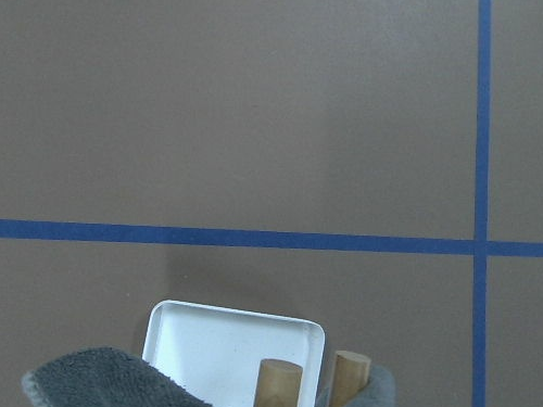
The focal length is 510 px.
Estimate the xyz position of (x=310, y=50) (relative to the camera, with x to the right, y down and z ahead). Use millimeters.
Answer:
(24, -98, 323)

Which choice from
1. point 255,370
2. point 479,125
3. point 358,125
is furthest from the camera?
point 479,125

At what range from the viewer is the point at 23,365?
26.8 cm

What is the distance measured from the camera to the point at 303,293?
315 mm

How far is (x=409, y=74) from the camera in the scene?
1.126ft

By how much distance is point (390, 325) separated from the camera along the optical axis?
33.2 cm

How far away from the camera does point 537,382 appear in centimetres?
36.3

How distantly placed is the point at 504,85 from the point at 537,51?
0.128 feet

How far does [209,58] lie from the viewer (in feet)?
0.996

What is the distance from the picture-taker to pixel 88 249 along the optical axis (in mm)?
279

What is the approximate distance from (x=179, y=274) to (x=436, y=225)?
0.173 meters

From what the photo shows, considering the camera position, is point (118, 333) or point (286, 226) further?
point (286, 226)

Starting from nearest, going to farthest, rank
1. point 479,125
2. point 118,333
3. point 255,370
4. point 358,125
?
point 118,333, point 255,370, point 358,125, point 479,125

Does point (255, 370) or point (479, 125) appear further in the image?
point (479, 125)

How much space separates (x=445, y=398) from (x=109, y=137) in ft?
0.895

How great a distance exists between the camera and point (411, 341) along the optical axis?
1.101 ft

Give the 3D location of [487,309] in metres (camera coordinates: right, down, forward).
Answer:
(0.146, 0.072, 0.353)

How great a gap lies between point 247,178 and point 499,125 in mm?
186

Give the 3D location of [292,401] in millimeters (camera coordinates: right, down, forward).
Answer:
(8, 75, 194)

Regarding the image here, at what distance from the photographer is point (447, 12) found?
0.353 metres

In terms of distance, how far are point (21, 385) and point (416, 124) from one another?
0.943 feet

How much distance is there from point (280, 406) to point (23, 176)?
18.5cm

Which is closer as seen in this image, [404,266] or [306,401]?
[306,401]
